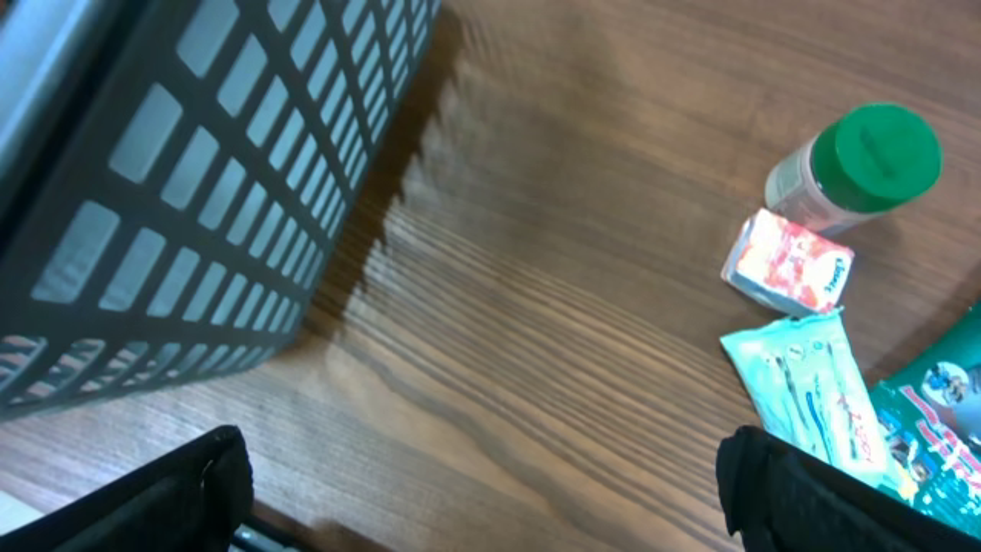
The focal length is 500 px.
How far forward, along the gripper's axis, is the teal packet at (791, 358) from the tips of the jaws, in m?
0.202
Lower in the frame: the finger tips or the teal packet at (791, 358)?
the finger tips
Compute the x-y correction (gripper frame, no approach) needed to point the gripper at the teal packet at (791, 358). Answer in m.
0.200 to the right, then 0.121 down
